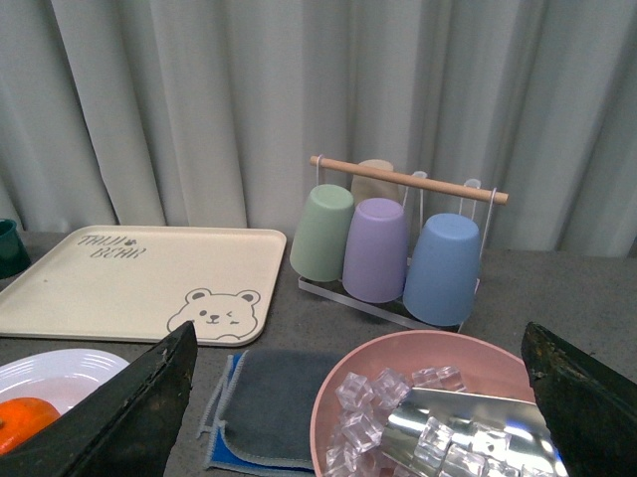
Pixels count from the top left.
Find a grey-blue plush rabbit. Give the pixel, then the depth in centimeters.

No grey-blue plush rabbit in view

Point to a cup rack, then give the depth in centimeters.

x=430, y=183, 47.5 centimetres

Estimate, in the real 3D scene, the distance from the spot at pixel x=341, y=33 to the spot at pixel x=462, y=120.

22.1 centimetres

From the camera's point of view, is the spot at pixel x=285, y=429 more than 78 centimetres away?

Nope

